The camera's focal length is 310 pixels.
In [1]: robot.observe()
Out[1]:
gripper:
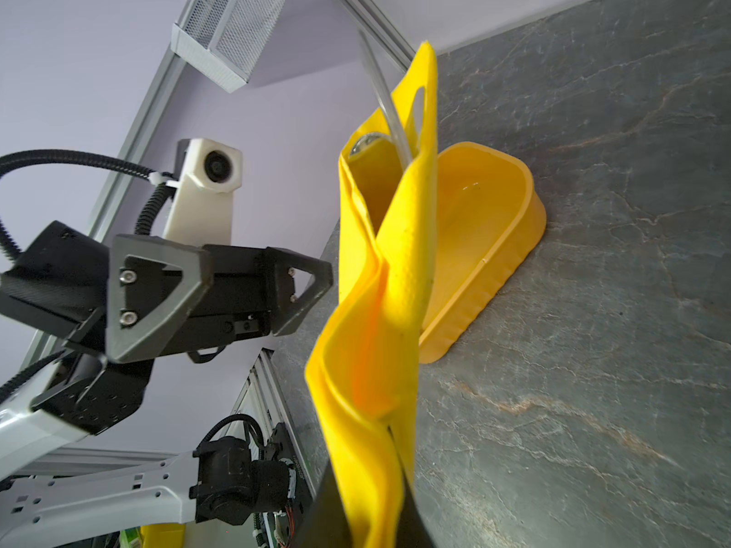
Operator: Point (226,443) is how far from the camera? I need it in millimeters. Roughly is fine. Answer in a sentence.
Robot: It's roughly 442 mm from the lens.
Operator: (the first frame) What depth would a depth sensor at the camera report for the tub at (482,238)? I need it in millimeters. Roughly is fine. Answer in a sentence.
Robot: The tub at (482,238) sits about 376 mm away.
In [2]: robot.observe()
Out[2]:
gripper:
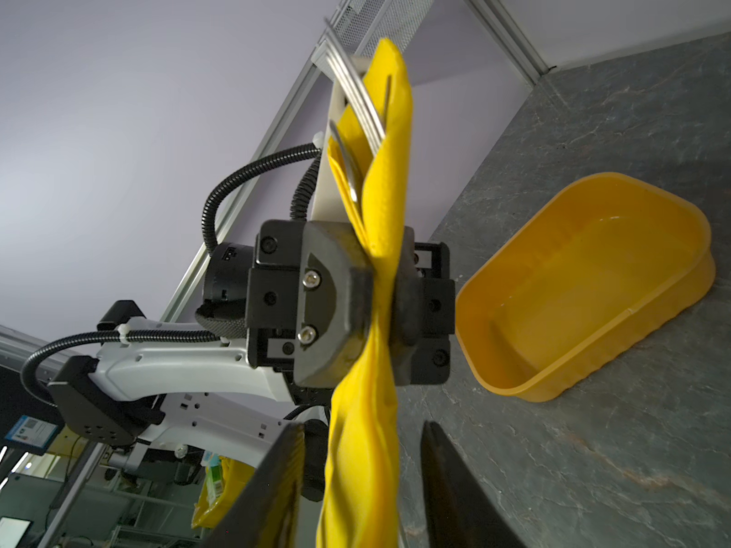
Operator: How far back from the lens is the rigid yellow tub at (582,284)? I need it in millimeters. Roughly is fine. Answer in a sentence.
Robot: The camera is 370 mm from the rigid yellow tub at (582,284).
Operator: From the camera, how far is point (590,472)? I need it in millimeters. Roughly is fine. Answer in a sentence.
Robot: I'd estimate 293 mm.
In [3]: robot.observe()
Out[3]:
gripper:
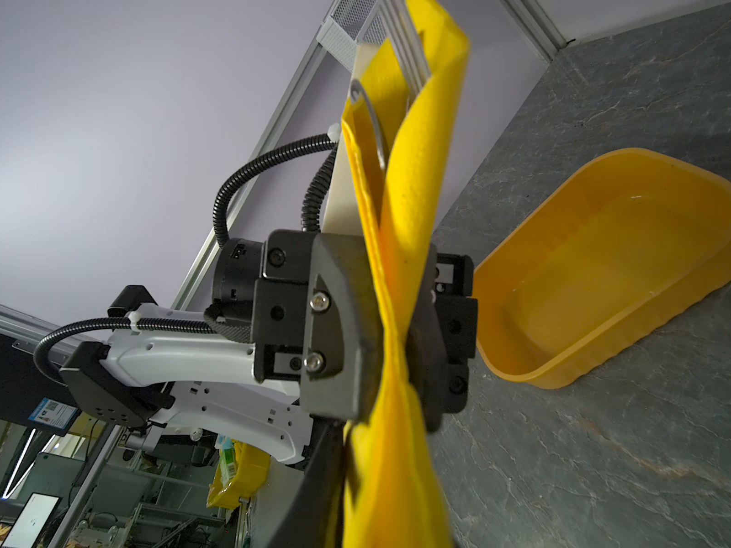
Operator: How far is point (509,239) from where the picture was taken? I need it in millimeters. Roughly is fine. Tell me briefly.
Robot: Depth: 399 mm.
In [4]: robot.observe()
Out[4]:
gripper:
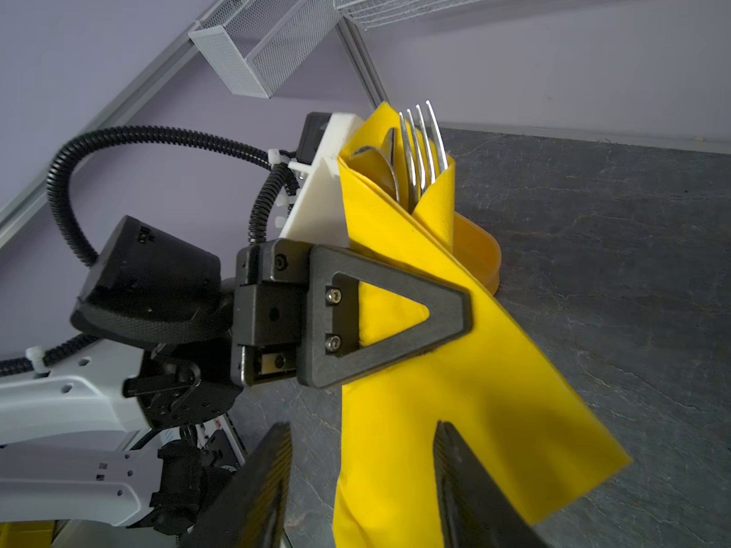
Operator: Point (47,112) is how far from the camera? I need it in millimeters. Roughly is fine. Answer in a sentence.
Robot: I'd say 421 mm.
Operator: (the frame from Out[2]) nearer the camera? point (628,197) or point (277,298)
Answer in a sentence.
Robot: That would be point (277,298).
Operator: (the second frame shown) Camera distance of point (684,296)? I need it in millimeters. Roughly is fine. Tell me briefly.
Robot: Roughly 267 mm.
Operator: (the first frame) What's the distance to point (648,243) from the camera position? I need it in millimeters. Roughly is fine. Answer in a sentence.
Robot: It's roughly 255 mm from the lens.
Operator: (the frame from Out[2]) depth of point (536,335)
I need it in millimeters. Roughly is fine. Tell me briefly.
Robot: 388 mm from the camera.
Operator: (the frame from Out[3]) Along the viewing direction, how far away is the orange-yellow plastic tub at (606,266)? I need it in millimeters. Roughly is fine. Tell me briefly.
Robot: 349 mm or so.
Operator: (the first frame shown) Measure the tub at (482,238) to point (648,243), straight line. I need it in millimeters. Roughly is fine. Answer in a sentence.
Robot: It comes to 152 mm.
